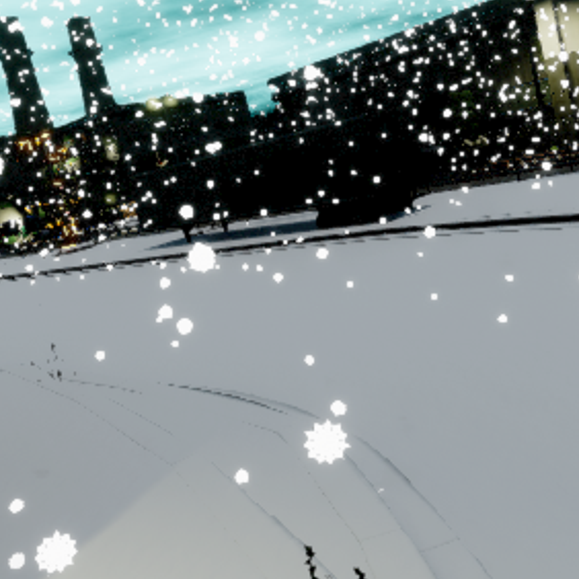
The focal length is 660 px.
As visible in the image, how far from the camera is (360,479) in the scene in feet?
18.8

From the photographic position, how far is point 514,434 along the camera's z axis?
6437 mm

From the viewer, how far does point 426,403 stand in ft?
24.9

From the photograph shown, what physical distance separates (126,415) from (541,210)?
12.2 metres

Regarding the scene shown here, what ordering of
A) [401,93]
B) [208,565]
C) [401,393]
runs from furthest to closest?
[401,93] > [401,393] > [208,565]

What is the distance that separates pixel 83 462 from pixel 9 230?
79.7m

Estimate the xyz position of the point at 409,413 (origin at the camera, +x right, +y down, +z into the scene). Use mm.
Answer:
(1341, 1350, 7457)

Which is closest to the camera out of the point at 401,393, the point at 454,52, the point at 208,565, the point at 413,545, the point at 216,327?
the point at 413,545

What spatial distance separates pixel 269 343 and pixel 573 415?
6.03m

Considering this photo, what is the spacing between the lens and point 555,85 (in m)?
35.4

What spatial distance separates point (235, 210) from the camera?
88.9 ft

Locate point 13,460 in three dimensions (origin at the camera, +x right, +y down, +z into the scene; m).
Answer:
(-3.34, 2.03, 8.31)

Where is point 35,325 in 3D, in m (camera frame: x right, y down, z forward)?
(-7.43, 0.97, 19.70)

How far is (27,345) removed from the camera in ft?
55.4

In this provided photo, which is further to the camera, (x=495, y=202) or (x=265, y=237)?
(x=265, y=237)

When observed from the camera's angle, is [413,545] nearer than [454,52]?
Yes

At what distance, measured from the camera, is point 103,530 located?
6041mm

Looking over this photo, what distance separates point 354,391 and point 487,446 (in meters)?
2.43

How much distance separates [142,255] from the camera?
3018 centimetres

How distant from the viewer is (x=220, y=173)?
27012mm

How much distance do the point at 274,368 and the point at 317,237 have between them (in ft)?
41.5

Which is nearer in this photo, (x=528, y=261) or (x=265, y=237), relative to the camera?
(x=528, y=261)

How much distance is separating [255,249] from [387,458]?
18294 mm
